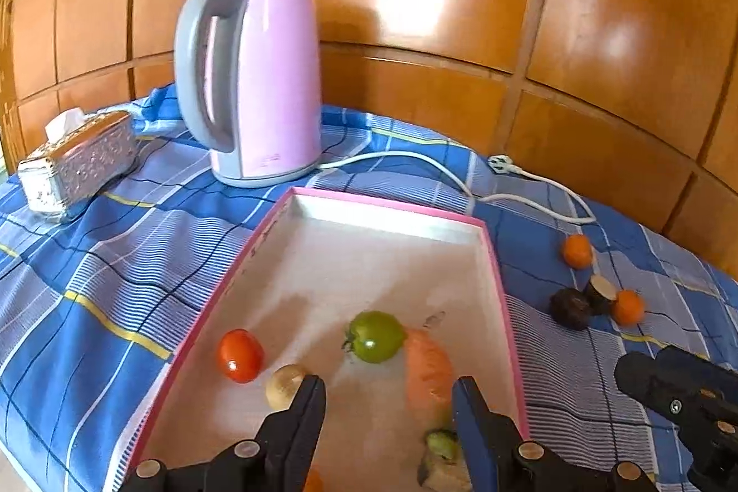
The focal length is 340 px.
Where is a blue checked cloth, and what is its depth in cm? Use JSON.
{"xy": [162, 243], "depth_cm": 26.1}
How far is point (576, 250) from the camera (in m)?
0.33
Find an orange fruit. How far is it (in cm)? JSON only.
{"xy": [577, 246], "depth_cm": 33.0}
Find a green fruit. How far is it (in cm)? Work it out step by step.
Location: (376, 334)
Opposite edges: (350, 321), (397, 350)
Span in pixels = √((397 - 350)² + (350 - 321)²) = 55 px
True span ≈ 3.2 cm
Depth = focal length · true span / span in pixels = 340 · 3.2 / 55 = 19.8 cm
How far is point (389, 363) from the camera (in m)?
0.21
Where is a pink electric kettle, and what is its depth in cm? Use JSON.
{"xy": [245, 44], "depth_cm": 24.3}
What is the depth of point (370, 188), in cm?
35.5
